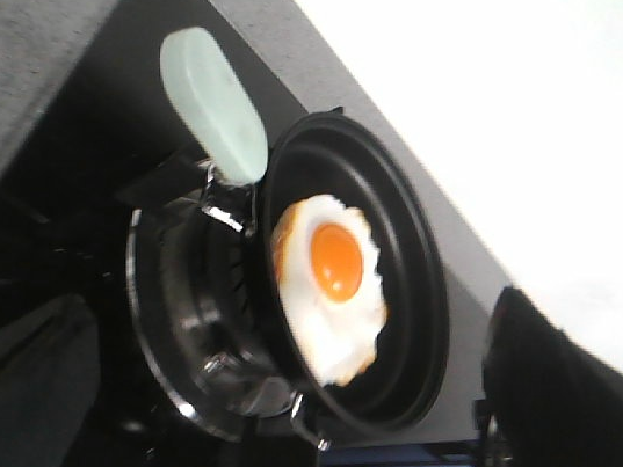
As the crow flies, the fried egg seen at [331, 284] to the pale green handle seen at [214, 104] is 12.6 cm.
The orange yolk seen at [338, 261] lies at a distance from the point at [607, 79] of about 35.1 cm.
In this photo, of the point at [232, 16] and the fried egg seen at [331, 284], the one closer to the camera is the fried egg seen at [331, 284].
The pale green handle seen at [214, 104] appears at a camera distance of 19.0 cm.
The depth at the orange yolk seen at [338, 261] is 29.0 cm.
Looking at the point at [79, 46] and the point at [558, 451], the one further back is the point at [79, 46].
The depth of the point at [574, 413] is 8.0 cm.
